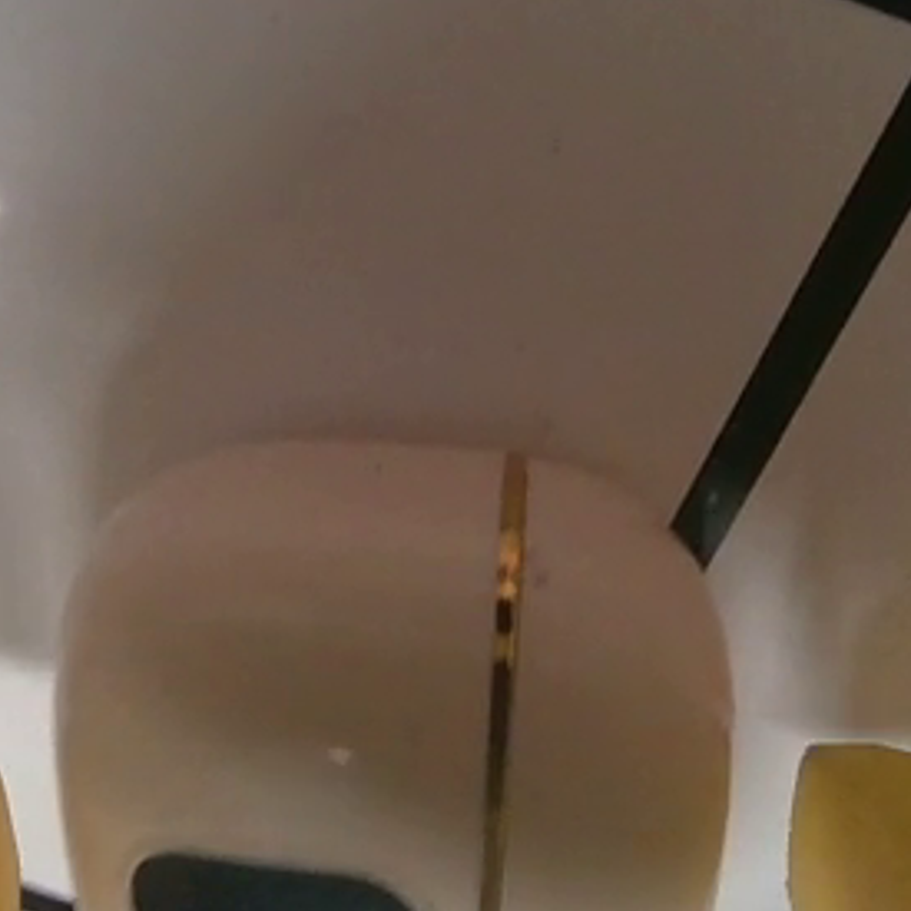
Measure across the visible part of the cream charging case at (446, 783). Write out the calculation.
Actual span ≈ 4.0 cm
Endpoints: (58, 768), (727, 795)
Span in pixels = √((727 - 58)² + (795 - 768)²) = 670 px
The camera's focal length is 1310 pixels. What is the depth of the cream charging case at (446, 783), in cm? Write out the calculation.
Distance from the camera = focal length × actual span / span in pixels = 1310 × 4.0 / 670 = 7.8 cm
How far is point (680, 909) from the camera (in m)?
0.078
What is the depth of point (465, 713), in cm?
7.3
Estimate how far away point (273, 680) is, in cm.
7.5
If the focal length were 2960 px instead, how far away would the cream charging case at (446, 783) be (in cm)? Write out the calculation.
Distance from the camera = focal length × actual span / span in pixels = 2960 × 4.0 / 670 = 17.7 cm
